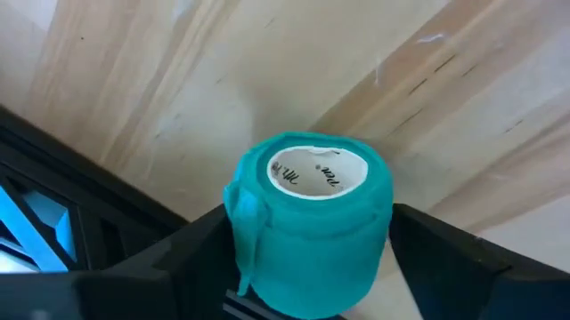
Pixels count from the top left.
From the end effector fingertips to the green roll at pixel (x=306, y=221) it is 3.7 cm.
